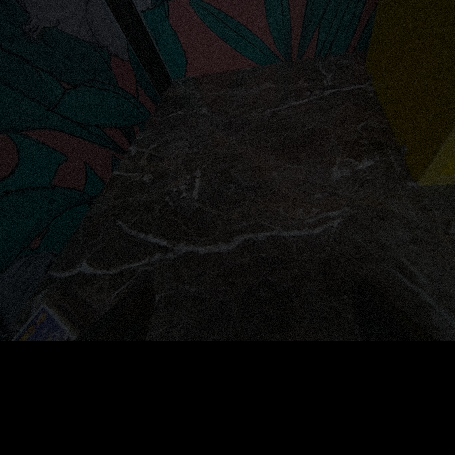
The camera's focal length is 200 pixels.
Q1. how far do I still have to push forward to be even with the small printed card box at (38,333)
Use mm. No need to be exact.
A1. Approx. 19 mm.

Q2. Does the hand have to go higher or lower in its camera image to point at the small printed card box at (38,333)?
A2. Down.

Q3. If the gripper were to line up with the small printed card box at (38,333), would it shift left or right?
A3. Left.

